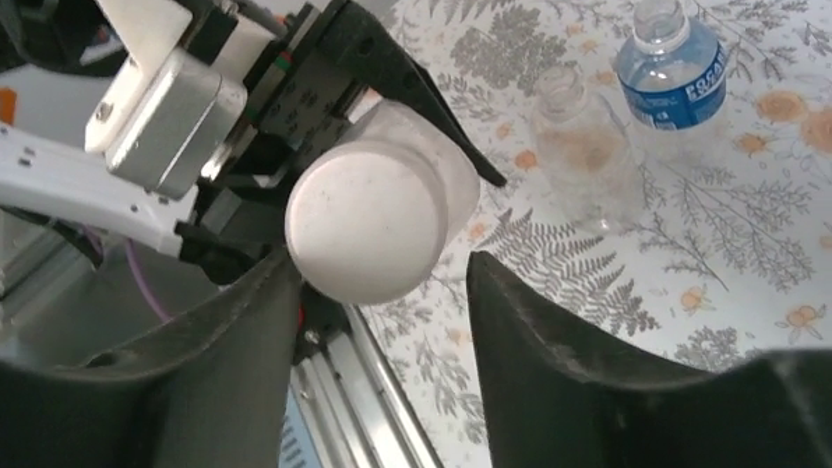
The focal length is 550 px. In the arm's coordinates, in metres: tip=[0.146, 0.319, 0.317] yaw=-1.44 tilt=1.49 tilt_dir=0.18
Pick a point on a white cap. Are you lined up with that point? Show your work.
White cap: pixel (367, 222)
Going straight down, the gripper lands at: (384, 259)
Offset right in the picture ≈ 0.007 m, after correcting for the viewing angle (in raw pixels, the point is left of the landing spot)
Offset up in the picture ≈ -0.001 m
Picture right, in the arm's axes = (cos(yaw), sin(yaw)) = (cos(-1.44), sin(-1.44)) = (0.130, -0.991)
Picture up, in the arm's axes = (-sin(yaw), cos(yaw)) = (0.991, 0.130)
Move = offset right × picture right + offset up × picture up = 0.007 × (0.130, -0.991) + (-0.001) × (0.991, 0.130) = (0.000, -0.007) m
New position = tip + move = (0.146, 0.319) + (0.000, -0.007) = (0.146, 0.312) m
Distance to move = √(0.000² + (-0.007)²) = 0.007 m
Lined up (within 0.02 m)? 0.007 < 0.02, so yes
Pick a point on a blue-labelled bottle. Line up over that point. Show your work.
Blue-labelled bottle: pixel (667, 80)
Going straight down, the gripper lands at: (384, 259)
Offset right in the picture ≈ 0.102 m
Offset up in the picture ≈ 0.183 m
Picture right, in the arm's axes = (cos(yaw), sin(yaw)) = (cos(-1.44), sin(-1.44)) = (0.130, -0.991)
Picture up, in the arm's axes = (-sin(yaw), cos(yaw)) = (0.991, 0.130)
Move = offset right × picture right + offset up × picture up = 0.102 × (0.130, -0.991) + 0.183 × (0.991, 0.130) = (0.195, -0.077) m
New position = tip + move = (0.146, 0.319) + (0.195, -0.077) = (0.341, 0.242) m
Distance to move = √(0.195² + (-0.077)²) = 0.210 m
Lined up already (within 0.02 m)? 0.210 ≥ 0.02, so no
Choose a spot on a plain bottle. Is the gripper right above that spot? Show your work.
Plain bottle: pixel (577, 157)
Going straight down, the gripper lands at: (384, 259)
Offset right in the picture ≈ 0.036 m
Offset up in the picture ≈ 0.159 m
Picture right, in the arm's axes = (cos(yaw), sin(yaw)) = (cos(-1.44), sin(-1.44)) = (0.130, -0.991)
Picture up, in the arm's axes = (-sin(yaw), cos(yaw)) = (0.991, 0.130)
Move = offset right × picture right + offset up × picture up = 0.036 × (0.130, -0.991) + 0.159 × (0.991, 0.130) = (0.162, -0.015) m
New position = tip + move = (0.146, 0.319) + (0.162, -0.015) = (0.308, 0.304) m
Distance to move = √(0.162² + (-0.015)²) = 0.163 m
Lined up (within 0.02 m)? 0.163 ≥ 0.02, so no
